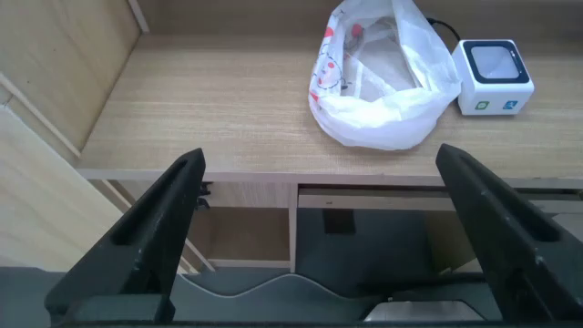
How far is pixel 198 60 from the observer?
1.826 feet

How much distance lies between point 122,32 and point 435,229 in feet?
3.489

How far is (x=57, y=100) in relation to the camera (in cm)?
40.3

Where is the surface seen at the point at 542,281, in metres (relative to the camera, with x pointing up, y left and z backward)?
(-0.026, -0.059, -0.072)

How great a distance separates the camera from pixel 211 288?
40.58 inches

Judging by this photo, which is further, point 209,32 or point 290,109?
point 209,32

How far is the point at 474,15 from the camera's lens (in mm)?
670

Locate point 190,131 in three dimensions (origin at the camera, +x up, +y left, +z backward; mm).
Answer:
(62, 157, -465)

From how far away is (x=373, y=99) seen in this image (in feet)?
1.669

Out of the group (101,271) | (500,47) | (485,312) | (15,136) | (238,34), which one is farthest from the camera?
(485,312)

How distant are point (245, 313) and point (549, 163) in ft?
2.952

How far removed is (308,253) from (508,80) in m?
0.822

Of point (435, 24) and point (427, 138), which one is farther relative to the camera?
point (435, 24)

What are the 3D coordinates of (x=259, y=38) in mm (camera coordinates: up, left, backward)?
(265, 67, -599)

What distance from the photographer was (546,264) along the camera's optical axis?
2.81 inches

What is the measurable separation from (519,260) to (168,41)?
2.144 feet

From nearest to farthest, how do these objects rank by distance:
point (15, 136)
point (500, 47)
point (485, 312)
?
point (15, 136) → point (500, 47) → point (485, 312)

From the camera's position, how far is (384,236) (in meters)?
1.138

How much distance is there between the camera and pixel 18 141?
0.395m

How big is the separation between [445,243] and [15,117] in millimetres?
1088

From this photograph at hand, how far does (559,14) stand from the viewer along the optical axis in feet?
2.220

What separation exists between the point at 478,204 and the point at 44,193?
65.1 centimetres

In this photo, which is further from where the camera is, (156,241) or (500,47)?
(500,47)
